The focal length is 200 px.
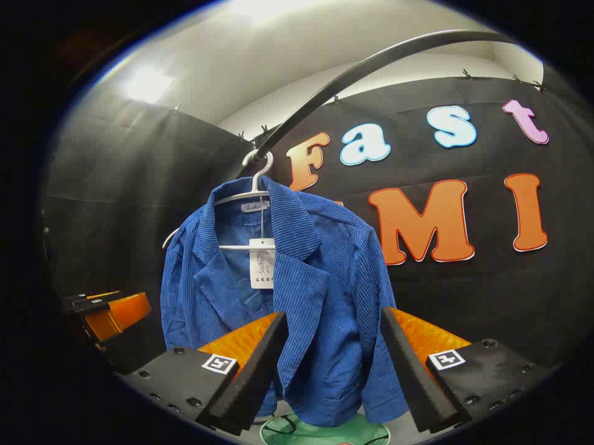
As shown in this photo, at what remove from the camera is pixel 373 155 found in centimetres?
65.3

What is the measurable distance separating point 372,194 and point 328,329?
1.753ft

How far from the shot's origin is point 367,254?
9.59 inches

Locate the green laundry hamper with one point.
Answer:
[328, 433]

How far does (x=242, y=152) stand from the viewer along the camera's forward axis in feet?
3.448

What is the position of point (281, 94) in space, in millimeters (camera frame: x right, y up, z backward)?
(-235, 1509, -1667)

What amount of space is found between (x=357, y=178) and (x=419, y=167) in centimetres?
23.1

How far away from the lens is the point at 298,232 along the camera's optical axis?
265 millimetres

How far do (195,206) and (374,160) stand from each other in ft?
2.773

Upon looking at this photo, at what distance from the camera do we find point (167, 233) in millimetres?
763

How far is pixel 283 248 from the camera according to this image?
257 millimetres

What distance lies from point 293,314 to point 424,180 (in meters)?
0.581

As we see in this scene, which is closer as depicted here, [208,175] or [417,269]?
[417,269]

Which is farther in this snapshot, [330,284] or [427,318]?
[427,318]

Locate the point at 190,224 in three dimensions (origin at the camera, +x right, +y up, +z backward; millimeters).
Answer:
(-196, -3, -324)

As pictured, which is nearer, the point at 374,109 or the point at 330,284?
the point at 330,284

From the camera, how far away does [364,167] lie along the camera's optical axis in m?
0.670

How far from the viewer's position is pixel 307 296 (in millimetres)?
236
